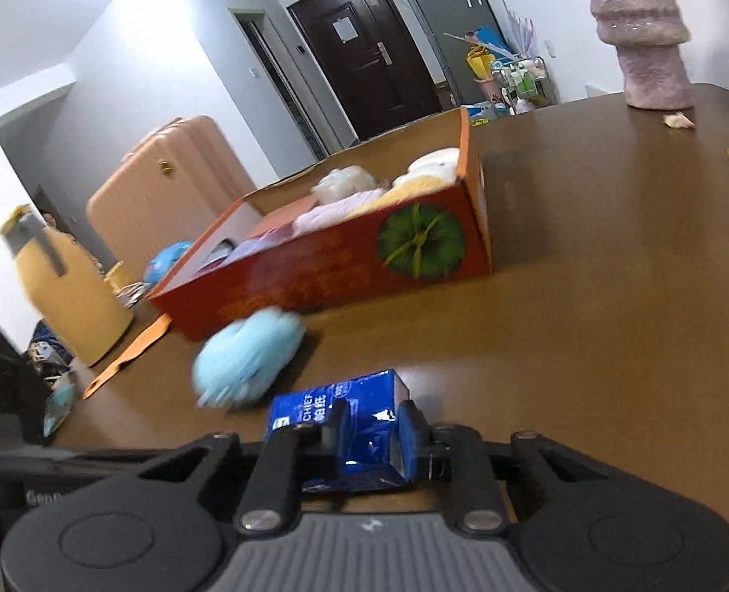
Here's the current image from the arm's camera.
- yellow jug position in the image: (58, 279)
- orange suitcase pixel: (165, 193)
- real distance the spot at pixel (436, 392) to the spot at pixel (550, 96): 196.1 cm
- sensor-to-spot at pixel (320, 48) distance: 390.5 cm
